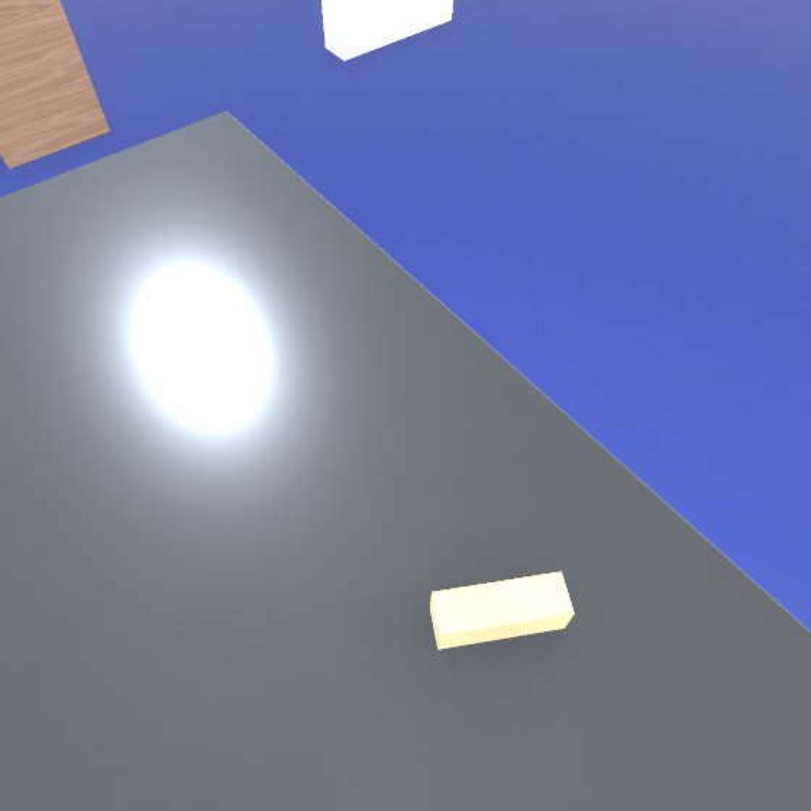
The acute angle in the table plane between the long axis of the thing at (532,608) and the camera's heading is 80°.
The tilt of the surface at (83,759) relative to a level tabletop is 0°.
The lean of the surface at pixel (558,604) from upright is 90°.
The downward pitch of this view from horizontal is 55°.
